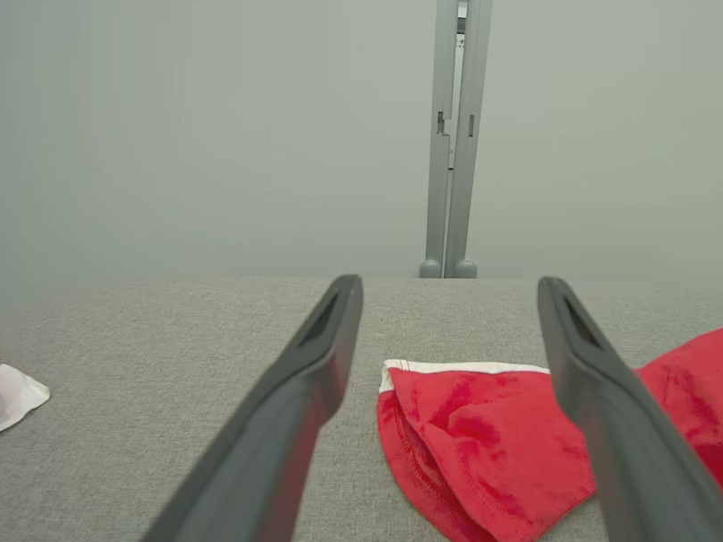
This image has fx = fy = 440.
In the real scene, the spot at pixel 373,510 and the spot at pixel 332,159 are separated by 59.0 cm, point to point.
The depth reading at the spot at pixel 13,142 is 73.7 cm.
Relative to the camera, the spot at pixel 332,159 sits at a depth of 73.2 cm.
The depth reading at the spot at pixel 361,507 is 23.4 cm.
